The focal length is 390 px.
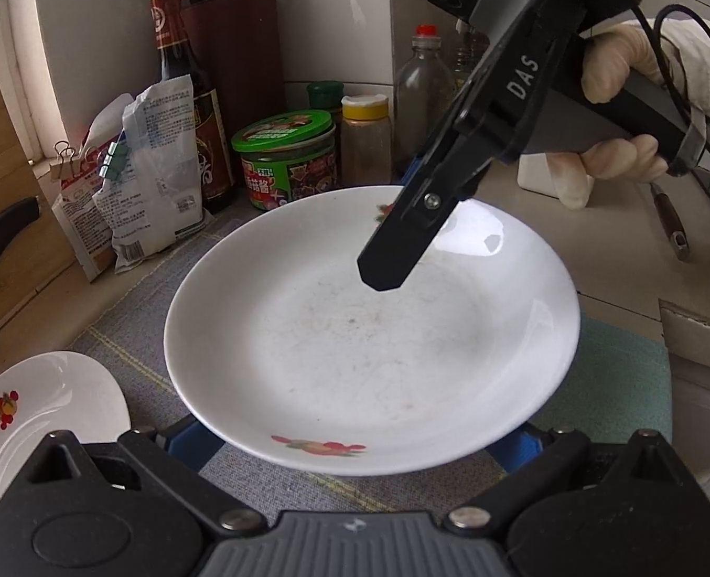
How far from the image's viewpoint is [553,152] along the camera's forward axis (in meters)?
0.158

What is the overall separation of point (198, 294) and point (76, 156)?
0.927 ft

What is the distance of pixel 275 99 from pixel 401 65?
0.496 feet

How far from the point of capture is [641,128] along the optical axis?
0.141 meters

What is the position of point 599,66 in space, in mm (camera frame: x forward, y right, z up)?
(120, 101, 95)

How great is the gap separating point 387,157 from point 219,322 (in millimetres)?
295

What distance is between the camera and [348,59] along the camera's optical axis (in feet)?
1.284

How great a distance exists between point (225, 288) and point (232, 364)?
0.145ft

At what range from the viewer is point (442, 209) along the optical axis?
11.6 cm

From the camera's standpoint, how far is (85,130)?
323 millimetres

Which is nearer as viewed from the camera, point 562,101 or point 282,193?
point 562,101

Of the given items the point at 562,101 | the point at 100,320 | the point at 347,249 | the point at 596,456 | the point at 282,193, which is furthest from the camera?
the point at 282,193

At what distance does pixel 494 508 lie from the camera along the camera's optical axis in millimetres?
59

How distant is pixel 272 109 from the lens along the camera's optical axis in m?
0.421

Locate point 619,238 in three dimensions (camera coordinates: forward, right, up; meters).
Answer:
(0.333, 0.270, 0.055)

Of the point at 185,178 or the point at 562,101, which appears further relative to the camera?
the point at 185,178

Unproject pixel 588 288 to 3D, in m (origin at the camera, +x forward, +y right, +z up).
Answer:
(0.276, 0.189, 0.002)

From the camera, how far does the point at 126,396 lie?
0.220 m

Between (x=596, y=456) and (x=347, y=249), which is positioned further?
(x=347, y=249)

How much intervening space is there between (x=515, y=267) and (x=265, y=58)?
14.53 inches

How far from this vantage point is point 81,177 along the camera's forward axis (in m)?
0.306

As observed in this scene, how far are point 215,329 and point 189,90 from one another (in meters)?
0.262

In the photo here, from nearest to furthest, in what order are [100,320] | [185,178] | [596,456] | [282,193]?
[596,456] < [100,320] < [185,178] < [282,193]
